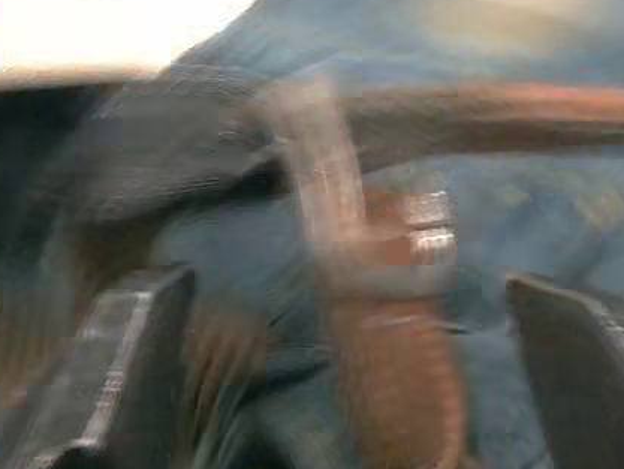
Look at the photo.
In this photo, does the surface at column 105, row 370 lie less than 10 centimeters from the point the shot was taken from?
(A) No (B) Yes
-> (B) Yes
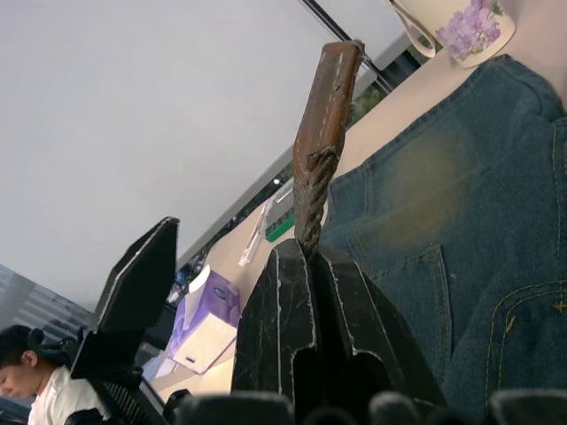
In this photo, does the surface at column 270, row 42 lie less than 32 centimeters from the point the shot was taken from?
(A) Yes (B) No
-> (B) No
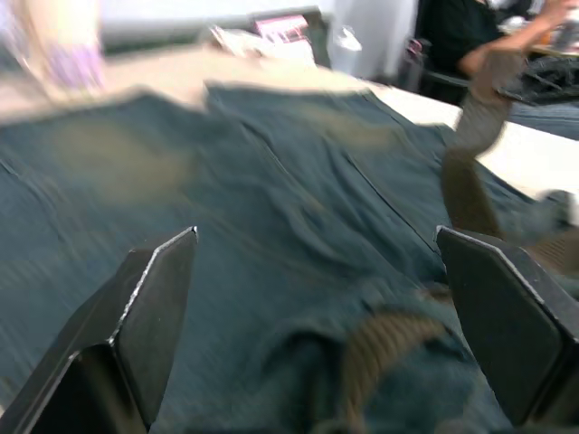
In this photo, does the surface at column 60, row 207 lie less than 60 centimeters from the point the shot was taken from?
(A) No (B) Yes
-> (B) Yes
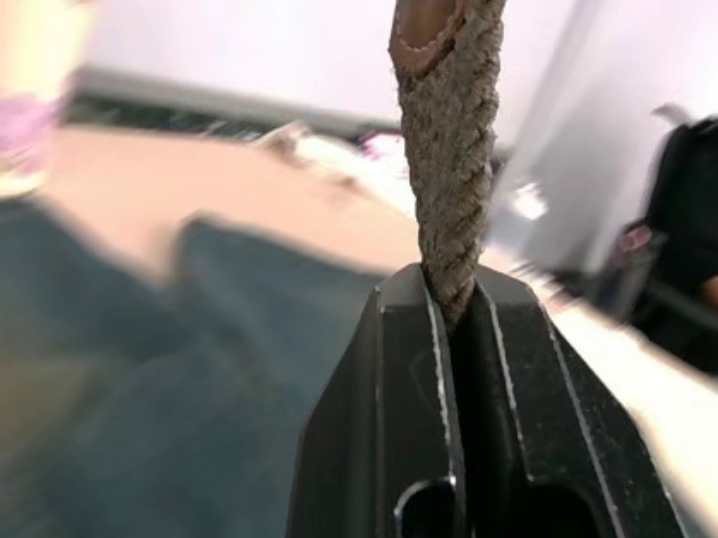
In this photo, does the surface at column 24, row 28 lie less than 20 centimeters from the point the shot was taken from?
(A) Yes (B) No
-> (B) No
